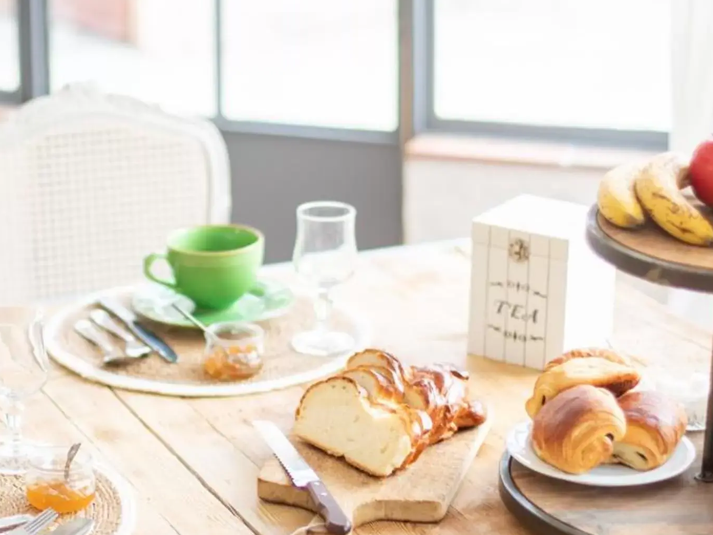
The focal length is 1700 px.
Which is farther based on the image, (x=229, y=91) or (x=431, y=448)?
(x=229, y=91)

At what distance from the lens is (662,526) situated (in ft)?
5.07

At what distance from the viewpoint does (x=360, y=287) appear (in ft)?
7.60

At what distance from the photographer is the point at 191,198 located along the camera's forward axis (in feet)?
8.76

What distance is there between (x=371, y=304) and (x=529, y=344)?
0.97ft

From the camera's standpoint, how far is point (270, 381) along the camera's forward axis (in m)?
1.94

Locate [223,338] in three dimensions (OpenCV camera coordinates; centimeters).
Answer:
(-15, 8, 195)

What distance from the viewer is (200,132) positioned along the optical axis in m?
2.65

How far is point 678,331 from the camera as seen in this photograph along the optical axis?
216 cm

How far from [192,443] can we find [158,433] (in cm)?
5

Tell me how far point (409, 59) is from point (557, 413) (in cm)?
202

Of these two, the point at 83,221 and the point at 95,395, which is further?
the point at 83,221

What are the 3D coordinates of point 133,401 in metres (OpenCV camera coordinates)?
(-0.25, 0.15, 1.90)

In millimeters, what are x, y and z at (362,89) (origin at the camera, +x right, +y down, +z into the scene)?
(13, -387, 3710)

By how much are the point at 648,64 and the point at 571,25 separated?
0.58 ft

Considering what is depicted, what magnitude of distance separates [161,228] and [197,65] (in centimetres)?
122

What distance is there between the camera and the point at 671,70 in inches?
128

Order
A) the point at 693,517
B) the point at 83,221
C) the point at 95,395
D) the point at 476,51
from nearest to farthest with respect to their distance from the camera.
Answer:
1. the point at 693,517
2. the point at 95,395
3. the point at 83,221
4. the point at 476,51

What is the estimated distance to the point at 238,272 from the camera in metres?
2.10

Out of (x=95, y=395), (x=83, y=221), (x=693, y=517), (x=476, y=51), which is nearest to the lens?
(x=693, y=517)

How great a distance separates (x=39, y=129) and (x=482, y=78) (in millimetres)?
1262

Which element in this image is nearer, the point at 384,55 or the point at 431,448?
the point at 431,448

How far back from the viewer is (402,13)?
11.7 feet
